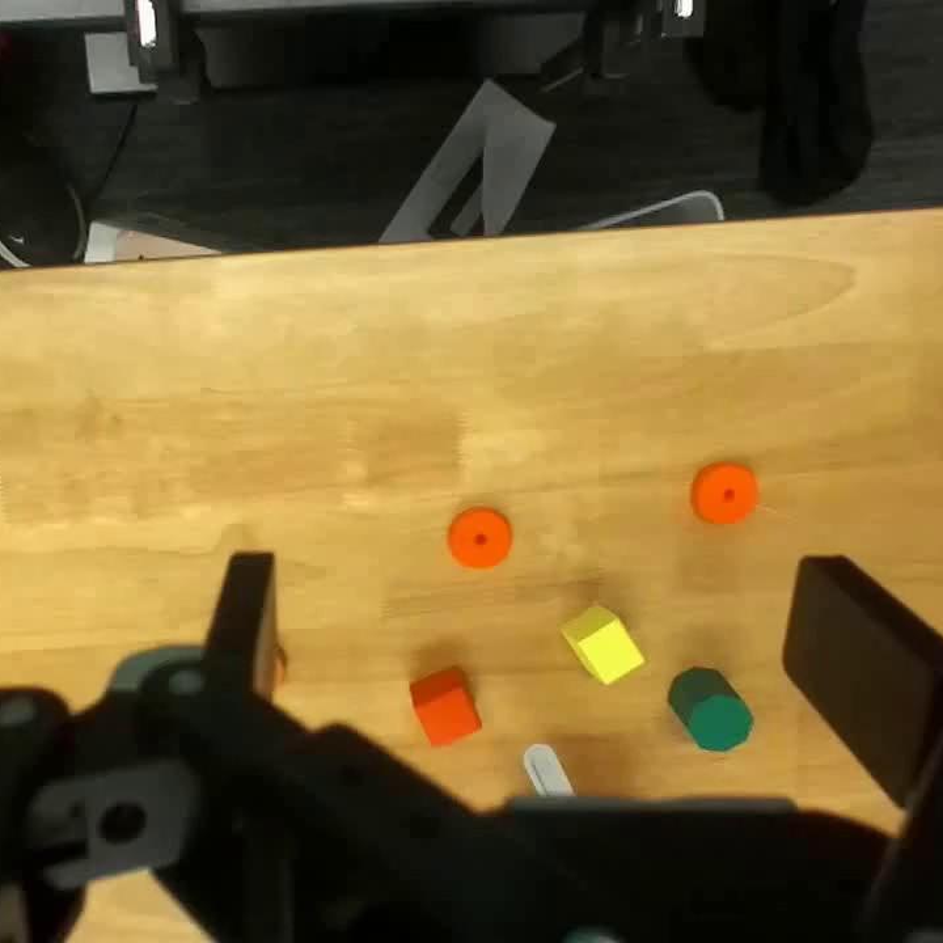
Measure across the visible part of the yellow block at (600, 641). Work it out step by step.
Real size: about 4.3 cm
Opposite edges: (581, 613), (623, 675)
Size in the image = sqrt((623 - 581)^2 + (675 - 613)^2) = 75 px
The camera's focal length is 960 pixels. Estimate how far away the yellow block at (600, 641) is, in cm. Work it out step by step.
Depth = focal length * real size / size in the image = 960 * 4.3 / 75 = 55.0 cm
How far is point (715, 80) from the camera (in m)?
1.20
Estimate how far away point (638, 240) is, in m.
0.53
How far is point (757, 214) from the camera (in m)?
1.27
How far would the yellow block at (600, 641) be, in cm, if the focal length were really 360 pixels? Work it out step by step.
Depth = focal length * real size / size in the image = 360 * 4.3 / 75 = 20.6 cm
